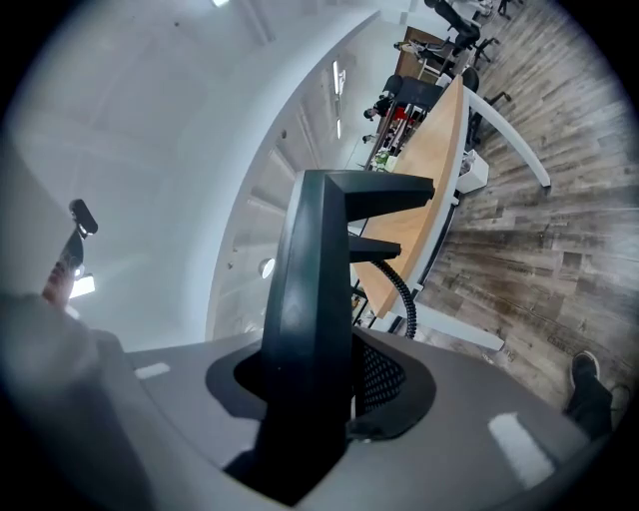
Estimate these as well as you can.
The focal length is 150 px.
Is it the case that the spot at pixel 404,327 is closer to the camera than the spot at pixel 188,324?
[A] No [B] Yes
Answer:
B
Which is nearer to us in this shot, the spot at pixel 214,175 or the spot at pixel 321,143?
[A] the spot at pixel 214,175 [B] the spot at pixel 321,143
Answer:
A
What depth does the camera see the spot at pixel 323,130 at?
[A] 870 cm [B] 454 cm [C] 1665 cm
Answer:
B
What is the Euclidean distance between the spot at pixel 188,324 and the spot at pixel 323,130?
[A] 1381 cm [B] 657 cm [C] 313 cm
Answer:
B
